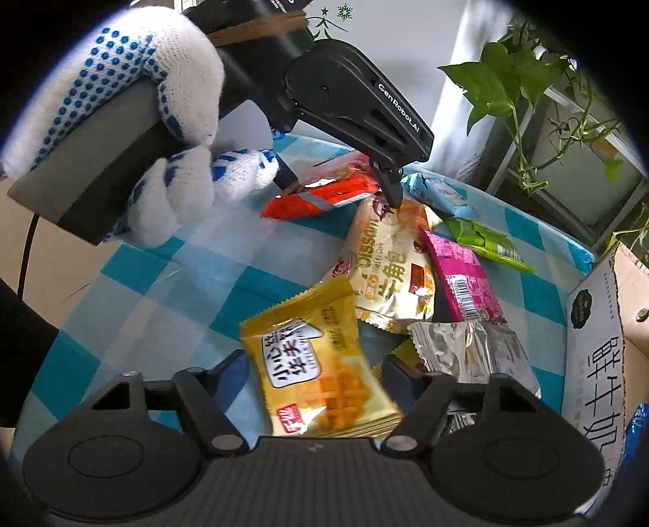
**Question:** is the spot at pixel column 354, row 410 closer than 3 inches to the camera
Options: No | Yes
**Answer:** No

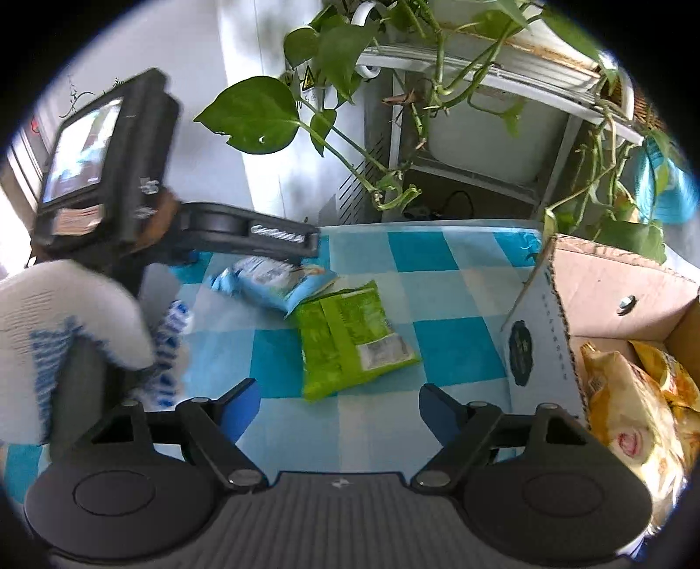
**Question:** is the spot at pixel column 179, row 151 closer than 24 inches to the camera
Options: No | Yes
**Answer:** Yes

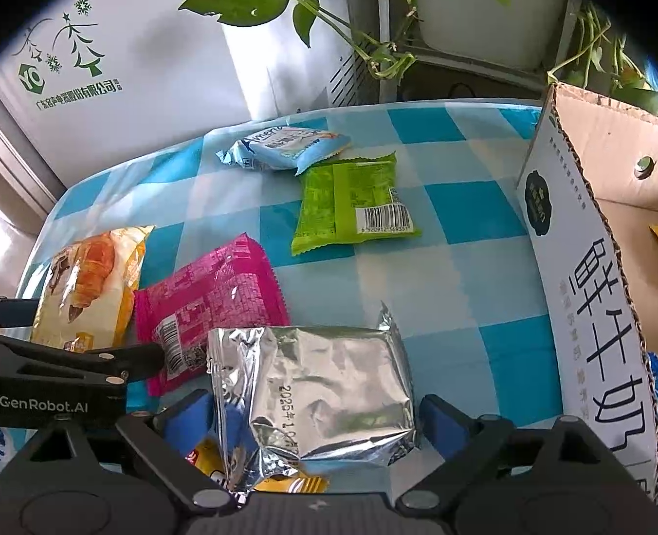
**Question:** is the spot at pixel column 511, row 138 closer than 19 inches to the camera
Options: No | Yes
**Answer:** Yes

